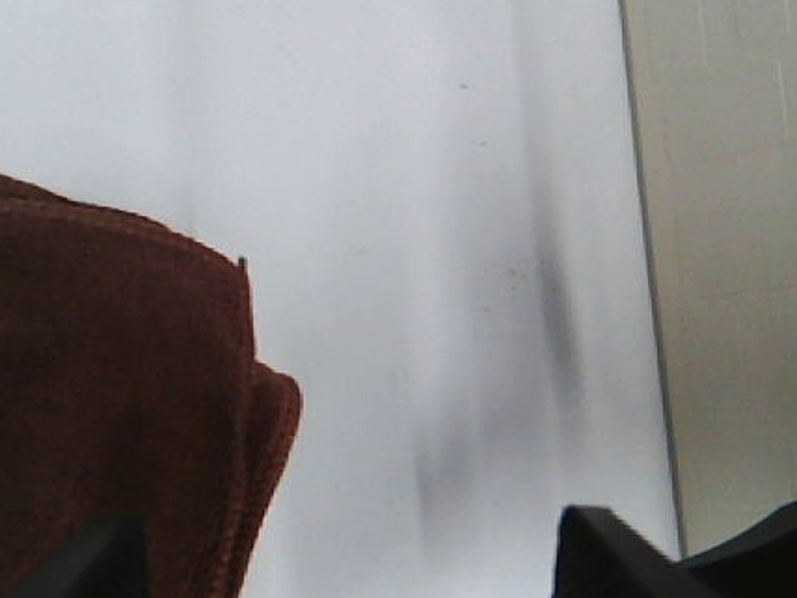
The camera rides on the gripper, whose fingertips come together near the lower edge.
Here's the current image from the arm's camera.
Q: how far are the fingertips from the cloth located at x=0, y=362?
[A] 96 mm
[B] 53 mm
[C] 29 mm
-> [A] 96 mm
